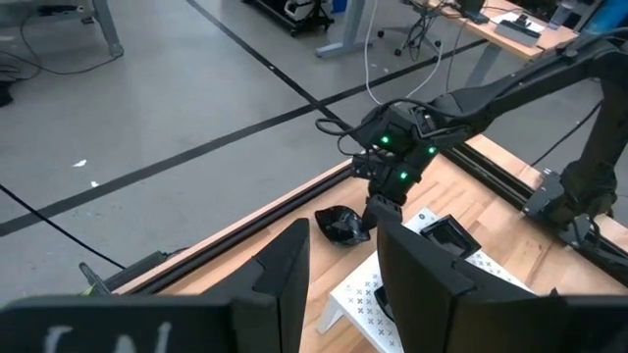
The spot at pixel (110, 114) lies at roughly 1897 mm from the camera.
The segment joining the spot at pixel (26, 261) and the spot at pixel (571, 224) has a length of 1830 mm.
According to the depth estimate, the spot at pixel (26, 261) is 1265 mm from the camera.
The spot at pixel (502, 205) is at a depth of 724 mm.
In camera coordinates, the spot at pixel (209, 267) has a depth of 514 mm.
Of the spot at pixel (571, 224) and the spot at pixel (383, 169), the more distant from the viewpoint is the spot at pixel (571, 224).
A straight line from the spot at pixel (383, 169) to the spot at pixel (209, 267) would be 326 mm long.
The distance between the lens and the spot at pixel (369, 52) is 3048 mm.
